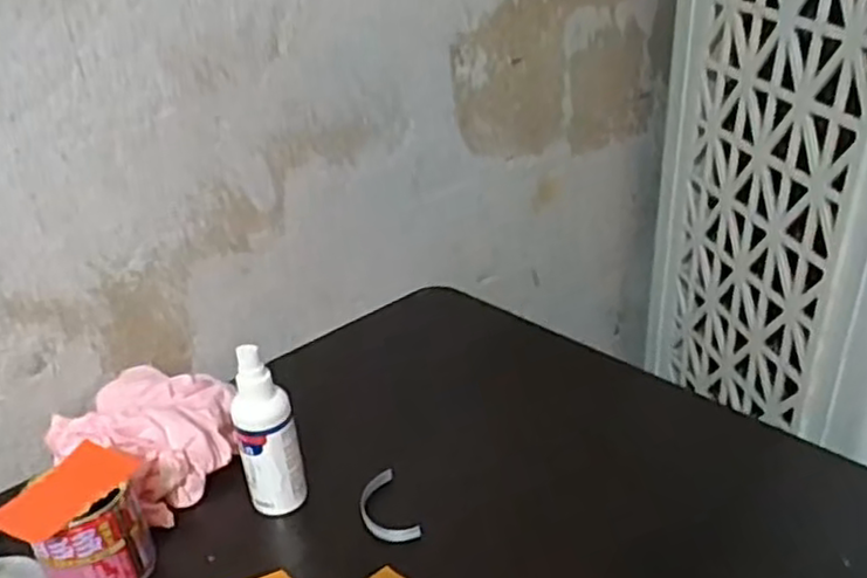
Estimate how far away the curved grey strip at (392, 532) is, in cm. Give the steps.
Edge pixels: (378, 474), (412, 543)
Physical span ~ 5.5 cm
Apparent span = sqrt((412 - 378)**2 + (543 - 474)**2) = 77 px
Focal length ~ 800 px
Depth = focal length * physical span / apparent span = 800 * 5.5 / 77 = 57.1 cm
